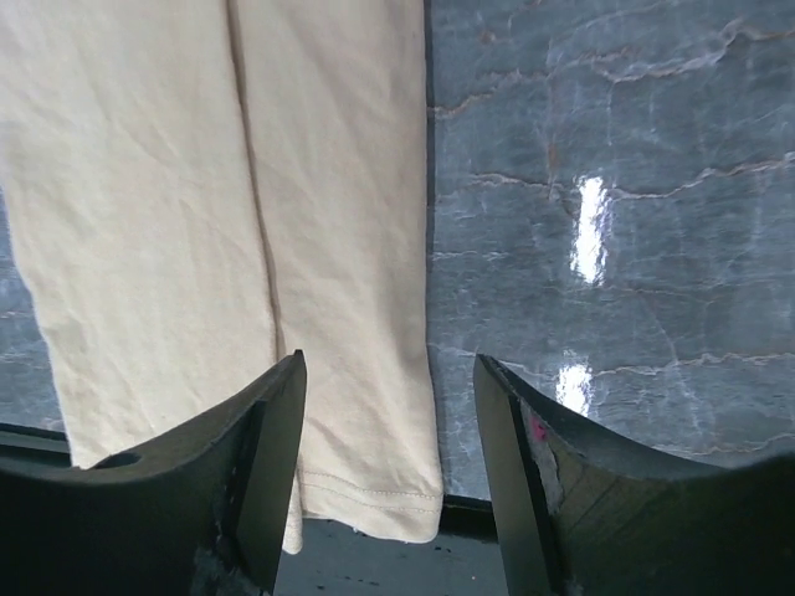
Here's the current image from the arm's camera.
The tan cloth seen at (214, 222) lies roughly 4.5 in from the fingertips.
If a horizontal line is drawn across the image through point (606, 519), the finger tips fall above it.
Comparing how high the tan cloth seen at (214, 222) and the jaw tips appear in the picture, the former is higher.
